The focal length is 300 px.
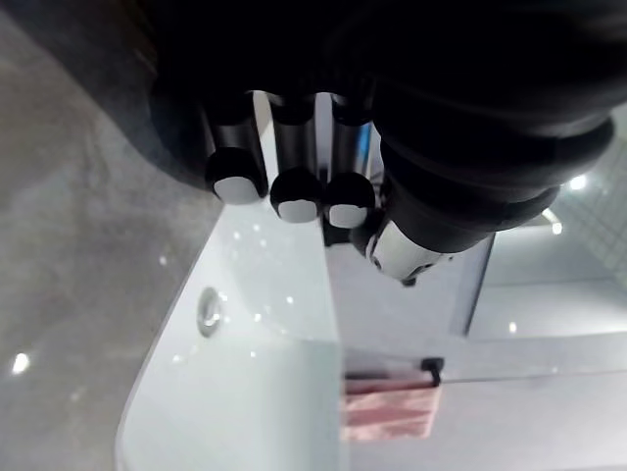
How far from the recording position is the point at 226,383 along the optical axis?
0.346 metres

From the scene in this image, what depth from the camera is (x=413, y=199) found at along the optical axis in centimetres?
6.8

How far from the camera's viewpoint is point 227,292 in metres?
0.367

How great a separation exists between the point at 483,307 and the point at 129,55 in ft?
2.333

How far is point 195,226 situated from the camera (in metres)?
0.112

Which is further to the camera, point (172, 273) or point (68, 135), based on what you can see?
point (172, 273)

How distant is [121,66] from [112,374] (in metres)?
0.072

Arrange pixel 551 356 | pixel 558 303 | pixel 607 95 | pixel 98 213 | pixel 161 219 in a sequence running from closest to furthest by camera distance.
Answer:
pixel 607 95, pixel 98 213, pixel 161 219, pixel 558 303, pixel 551 356

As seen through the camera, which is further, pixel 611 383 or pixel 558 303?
pixel 611 383

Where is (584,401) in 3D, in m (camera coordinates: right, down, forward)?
(0.785, 0.468, 0.861)

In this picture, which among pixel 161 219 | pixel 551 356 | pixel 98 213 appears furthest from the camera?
pixel 551 356

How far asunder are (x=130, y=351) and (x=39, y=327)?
0.085 feet

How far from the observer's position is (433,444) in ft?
3.376

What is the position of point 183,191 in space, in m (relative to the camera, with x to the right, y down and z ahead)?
(-0.048, -0.018, 0.102)

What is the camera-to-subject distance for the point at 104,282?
0.205ft

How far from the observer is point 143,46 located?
0.075m

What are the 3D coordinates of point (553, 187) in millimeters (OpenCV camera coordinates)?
(50, -12, 63)

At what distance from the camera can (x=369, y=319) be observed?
66.3 cm

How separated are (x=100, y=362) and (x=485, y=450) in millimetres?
1392

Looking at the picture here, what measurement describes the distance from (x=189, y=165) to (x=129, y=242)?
3.9 centimetres

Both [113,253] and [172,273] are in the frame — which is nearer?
[113,253]

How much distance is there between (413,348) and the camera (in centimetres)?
72.3

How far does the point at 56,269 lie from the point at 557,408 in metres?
1.236
